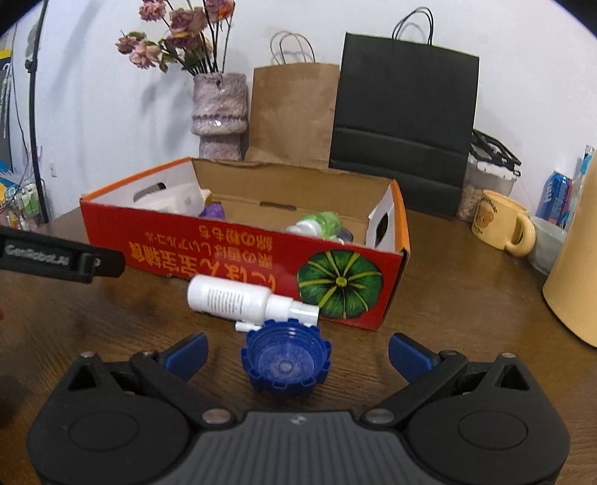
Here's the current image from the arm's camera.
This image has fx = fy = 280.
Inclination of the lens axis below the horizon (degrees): 26 deg
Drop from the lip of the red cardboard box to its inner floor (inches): 2.7 in
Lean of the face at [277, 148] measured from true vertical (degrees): 5 deg
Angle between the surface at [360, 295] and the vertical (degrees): 2 deg
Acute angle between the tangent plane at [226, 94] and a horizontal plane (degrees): 90 deg
